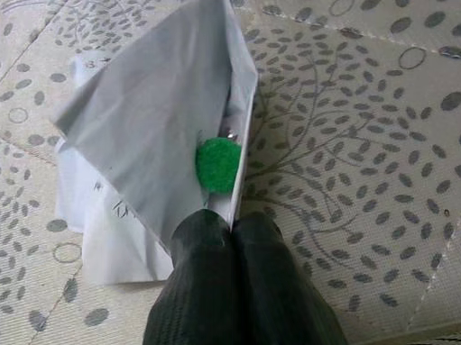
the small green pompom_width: 15 millimeters.
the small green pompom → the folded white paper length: 28 millimeters.
